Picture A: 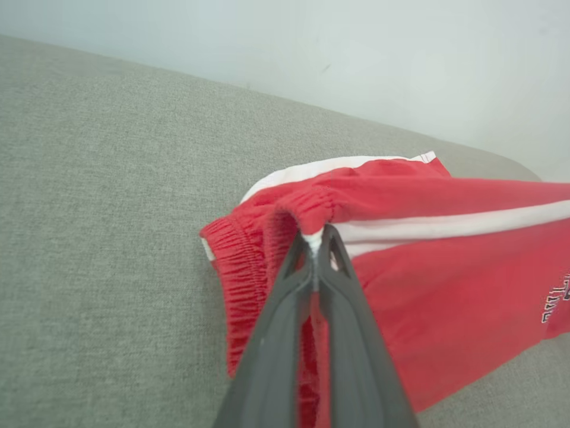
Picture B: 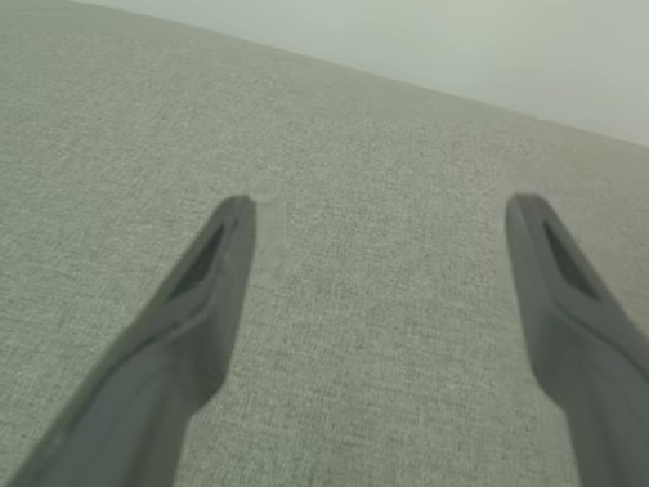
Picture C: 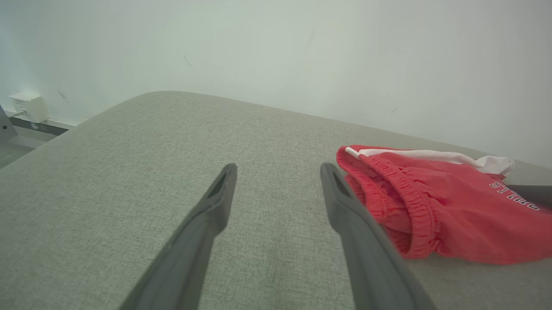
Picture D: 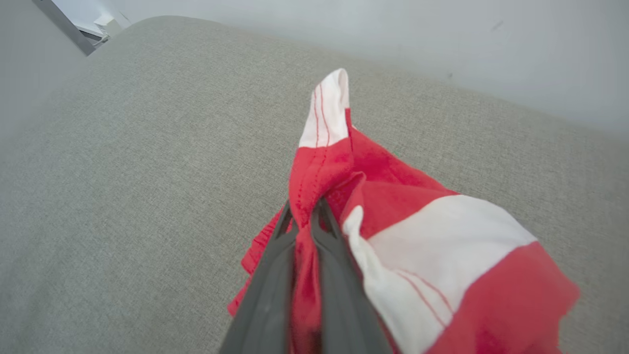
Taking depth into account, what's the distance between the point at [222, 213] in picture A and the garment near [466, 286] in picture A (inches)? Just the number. 6.2
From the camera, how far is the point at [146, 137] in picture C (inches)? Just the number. 10.7
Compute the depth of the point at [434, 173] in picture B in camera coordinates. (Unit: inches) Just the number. 13.3
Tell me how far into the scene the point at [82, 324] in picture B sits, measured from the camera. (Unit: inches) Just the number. 9.0
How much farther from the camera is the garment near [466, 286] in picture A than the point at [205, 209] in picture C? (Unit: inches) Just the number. 2.9
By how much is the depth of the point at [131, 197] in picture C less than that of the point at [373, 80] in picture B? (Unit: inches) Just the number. 9.7
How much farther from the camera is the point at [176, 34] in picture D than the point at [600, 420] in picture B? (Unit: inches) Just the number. 10.8
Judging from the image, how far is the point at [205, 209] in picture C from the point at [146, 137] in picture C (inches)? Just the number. 9.8
